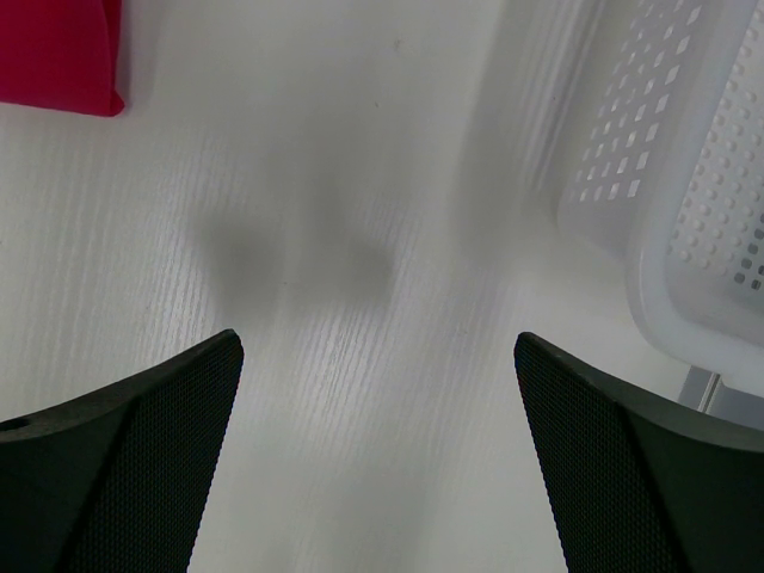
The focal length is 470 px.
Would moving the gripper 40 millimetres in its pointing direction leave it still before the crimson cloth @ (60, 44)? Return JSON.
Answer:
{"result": true}
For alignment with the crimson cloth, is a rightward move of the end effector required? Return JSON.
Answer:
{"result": false}
